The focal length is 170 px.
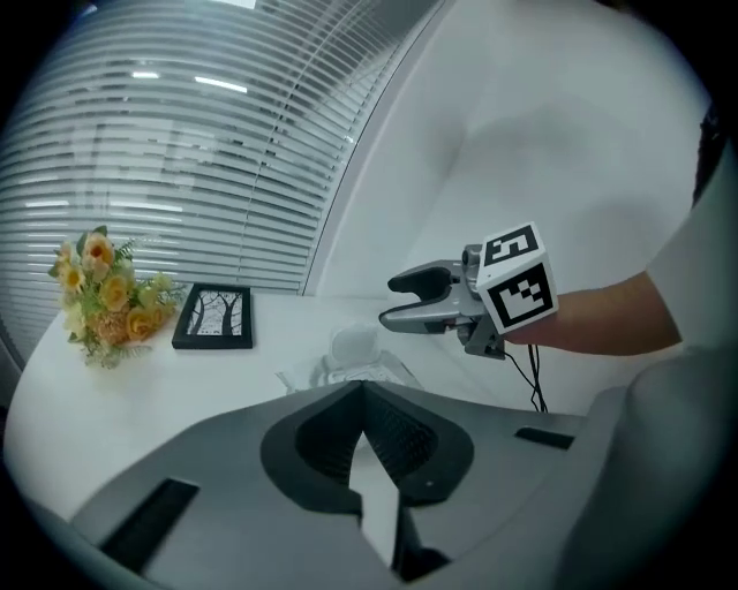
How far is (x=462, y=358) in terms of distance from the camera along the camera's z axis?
1.416 ft

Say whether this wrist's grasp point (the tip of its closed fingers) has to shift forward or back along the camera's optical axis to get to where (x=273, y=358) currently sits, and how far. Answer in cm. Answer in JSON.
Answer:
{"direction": "forward", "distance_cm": 13.1}

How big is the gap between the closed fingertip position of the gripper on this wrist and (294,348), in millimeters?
217

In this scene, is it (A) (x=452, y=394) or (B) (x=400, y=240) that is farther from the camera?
(B) (x=400, y=240)

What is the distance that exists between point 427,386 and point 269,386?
0.896 ft

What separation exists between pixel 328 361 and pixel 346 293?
0.32 m

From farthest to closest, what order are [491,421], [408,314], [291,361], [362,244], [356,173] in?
[362,244] > [356,173] > [291,361] > [408,314] > [491,421]

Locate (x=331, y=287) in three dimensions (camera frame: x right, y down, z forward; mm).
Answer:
(-106, -23, 485)

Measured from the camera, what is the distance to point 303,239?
1.260 ft

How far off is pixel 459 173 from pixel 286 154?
46.8cm

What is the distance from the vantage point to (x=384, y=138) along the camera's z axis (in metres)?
0.33

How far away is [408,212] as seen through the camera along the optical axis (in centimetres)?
48.6

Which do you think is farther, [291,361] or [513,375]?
[513,375]

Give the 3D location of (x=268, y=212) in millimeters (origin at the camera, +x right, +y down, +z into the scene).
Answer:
(-208, -172, 310)

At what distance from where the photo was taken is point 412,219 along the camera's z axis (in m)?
0.51

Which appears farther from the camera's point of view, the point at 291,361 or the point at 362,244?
the point at 362,244

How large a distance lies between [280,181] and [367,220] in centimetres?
22.8

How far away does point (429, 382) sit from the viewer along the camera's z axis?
31.8 cm

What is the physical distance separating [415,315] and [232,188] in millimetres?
387

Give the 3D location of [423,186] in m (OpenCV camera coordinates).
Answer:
(0.162, -0.325, 0.453)

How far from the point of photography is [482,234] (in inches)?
16.03

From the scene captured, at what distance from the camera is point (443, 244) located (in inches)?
19.36

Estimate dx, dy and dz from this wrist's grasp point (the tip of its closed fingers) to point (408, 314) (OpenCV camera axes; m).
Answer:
(0.037, -0.033, 0.082)

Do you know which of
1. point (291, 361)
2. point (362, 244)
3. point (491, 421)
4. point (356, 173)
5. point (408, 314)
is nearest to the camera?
point (491, 421)

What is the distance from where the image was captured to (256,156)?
9.39 inches

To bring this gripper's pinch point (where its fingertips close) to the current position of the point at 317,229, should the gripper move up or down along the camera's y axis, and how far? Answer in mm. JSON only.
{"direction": "up", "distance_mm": 210}

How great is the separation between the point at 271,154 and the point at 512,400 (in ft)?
2.54
